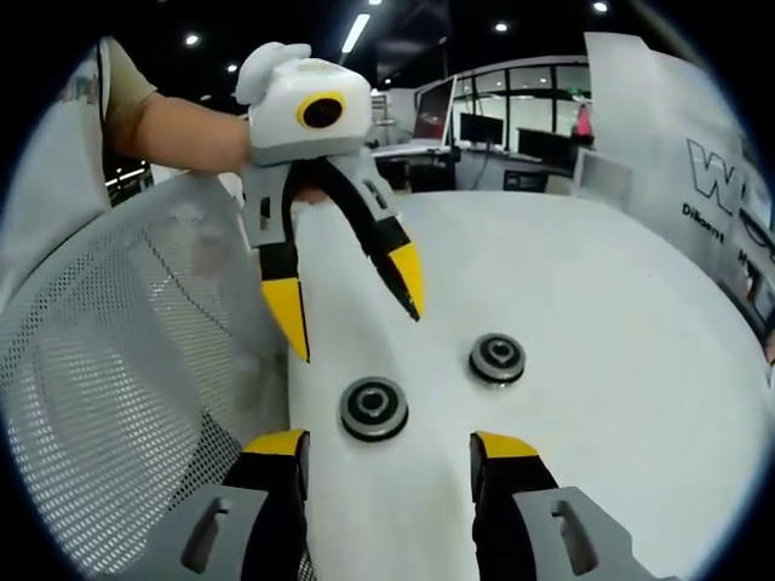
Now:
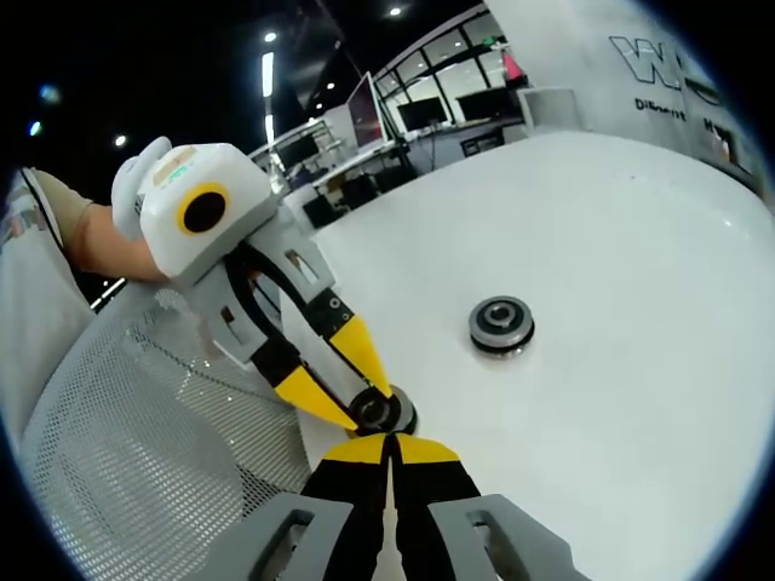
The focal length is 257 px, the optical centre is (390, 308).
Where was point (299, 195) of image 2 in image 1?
hidden
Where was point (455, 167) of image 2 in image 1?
[496, 196]
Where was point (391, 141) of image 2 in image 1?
[448, 146]
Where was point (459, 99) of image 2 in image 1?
[520, 130]
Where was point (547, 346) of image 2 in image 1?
[528, 392]
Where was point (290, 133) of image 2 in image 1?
hidden
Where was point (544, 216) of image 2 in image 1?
[561, 278]
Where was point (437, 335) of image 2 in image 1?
[439, 347]
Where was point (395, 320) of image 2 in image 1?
[405, 318]
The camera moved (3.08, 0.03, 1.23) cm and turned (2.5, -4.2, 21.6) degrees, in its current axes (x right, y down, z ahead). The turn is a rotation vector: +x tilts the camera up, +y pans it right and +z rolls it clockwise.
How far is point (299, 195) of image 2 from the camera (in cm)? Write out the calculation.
In image 1: hidden, so can't triangulate
Depth ≈ 306.2 cm
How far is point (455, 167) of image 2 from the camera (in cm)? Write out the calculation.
In image 1: (496, 196)
Lens distortion: too large to triangulate
Depth ≈ 59.1 cm
